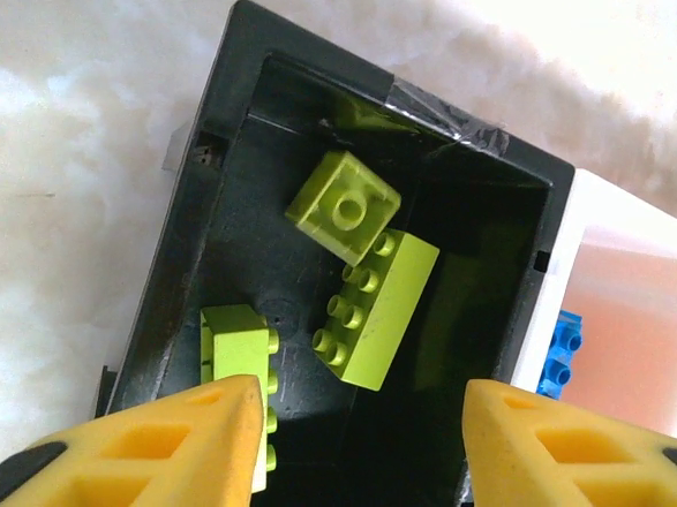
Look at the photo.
What distance separates the black bin at pixel 224,115 from the camera? Answer: 0.102 meters
In the wrist view, how should the gripper be shifted to sit in line with the black bin at pixel 224,115? Answer: 0.032 meters to the left, 0.051 meters up
